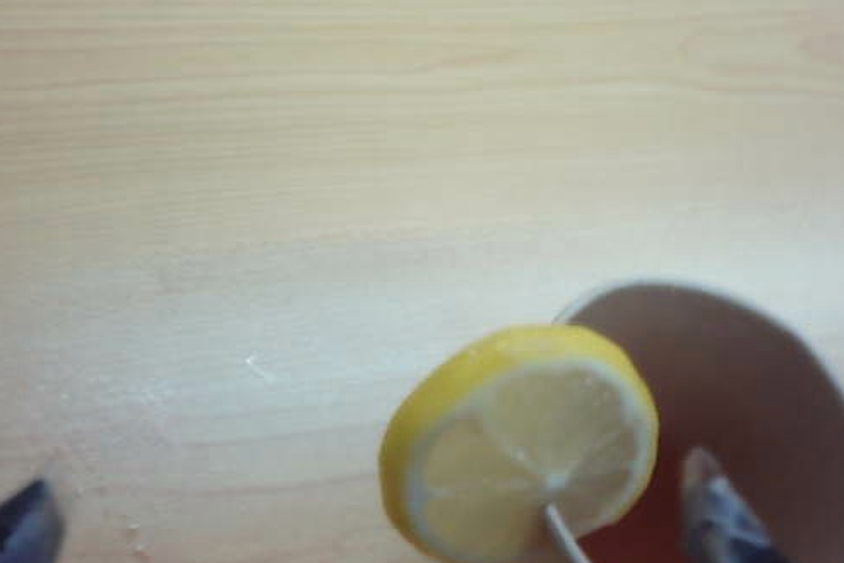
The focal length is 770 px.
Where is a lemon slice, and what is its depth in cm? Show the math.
Location: (536, 418)
Endpoints: (384, 495), (646, 390)
Size in pixels = sqrt((646 - 384)**2 + (495 - 390)**2) = 282 px
True size ~ 5.0 cm
Depth = focal length * true size / size in pixels = 770 * 5.0 / 282 = 13.7 cm
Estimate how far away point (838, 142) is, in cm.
35.0
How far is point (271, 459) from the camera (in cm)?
22.7
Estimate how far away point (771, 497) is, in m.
0.178
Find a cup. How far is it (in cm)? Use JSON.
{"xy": [742, 389], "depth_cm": 18.0}
